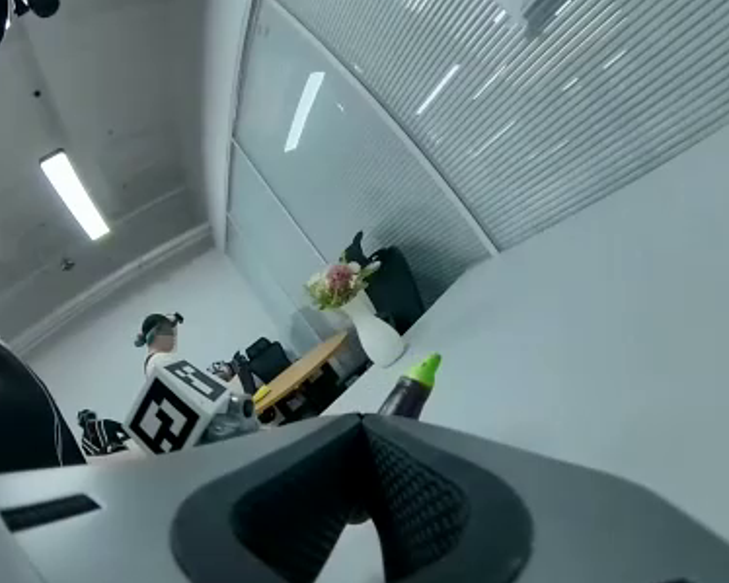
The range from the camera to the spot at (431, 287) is 4.7 ft.
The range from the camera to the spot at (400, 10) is 2.4 ft.
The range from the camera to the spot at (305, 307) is 9.2 ft.
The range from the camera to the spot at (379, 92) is 3.3 ft.
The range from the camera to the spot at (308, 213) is 6.1 ft.
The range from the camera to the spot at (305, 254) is 7.2 ft.
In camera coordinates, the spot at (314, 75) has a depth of 3.8 ft.
